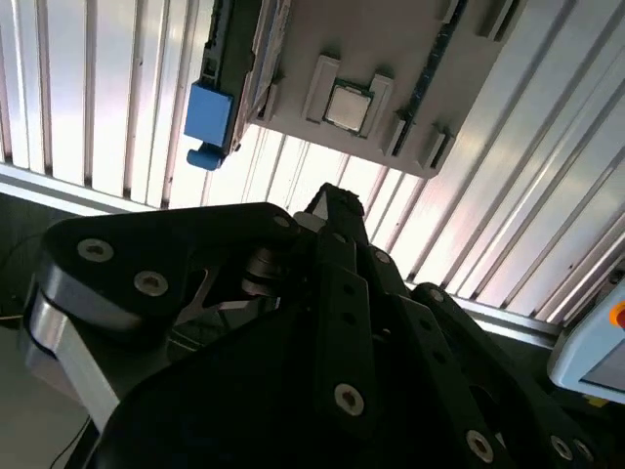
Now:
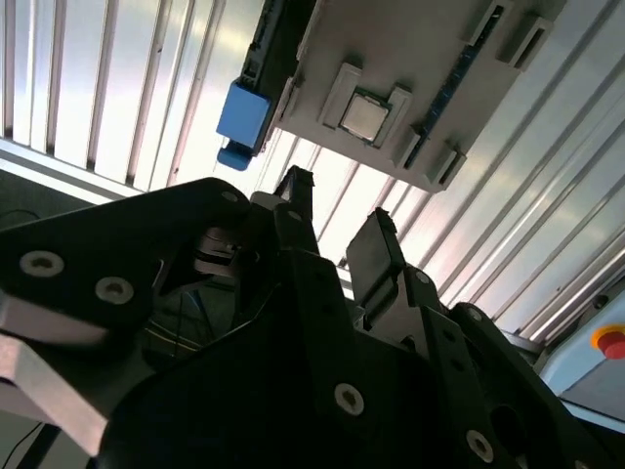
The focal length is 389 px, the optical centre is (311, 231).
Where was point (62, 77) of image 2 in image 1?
[51, 99]
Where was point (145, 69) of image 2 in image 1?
[128, 84]
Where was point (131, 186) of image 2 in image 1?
[128, 198]
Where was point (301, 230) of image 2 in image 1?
moved
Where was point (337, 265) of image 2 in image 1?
hidden
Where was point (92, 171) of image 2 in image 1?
[90, 188]
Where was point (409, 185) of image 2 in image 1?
[402, 172]
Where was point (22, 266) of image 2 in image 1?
on the gripper
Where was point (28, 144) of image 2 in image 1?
[28, 166]
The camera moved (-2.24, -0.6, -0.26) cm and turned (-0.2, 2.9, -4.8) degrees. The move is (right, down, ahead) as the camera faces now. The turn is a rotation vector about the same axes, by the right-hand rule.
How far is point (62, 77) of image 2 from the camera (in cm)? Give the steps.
In image 1: (51, 99)
Lens distortion: small
With the camera's turn undone = (51, 99) rotated by (0.2, -2.9, 4.8) degrees = (34, 70)
Shift in x = 34 - 62 = -28 px
Pixels from centre = 34 - 311 = -277 px
Depth = (focal length * move right - pixels from centre * move ahead) / shift = (389 * (-2.24) - (-277) * (-0.26)) / (-28) = (-871.36 - 72.02) / (-28) = -943.38 / (-28) = 33.7 cm
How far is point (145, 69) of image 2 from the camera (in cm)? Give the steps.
In image 1: (128, 84)
Lens distortion: small
With the camera's turn undone = (128, 84) rotated by (0.2, -2.9, 4.8) degrees = (117, 63)
Shift in x = 117 - 145 = -28 px
Pixels from centre = 117 - 311 = -194 px
Depth = (focal length * move right - pixels from centre * move ahead) / shift = (389 * (-2.24) - (-194) * (-0.26)) / (-28) = (-871.36 - 50.44) / (-28) = -921.8 / (-28) = 32.9 cm
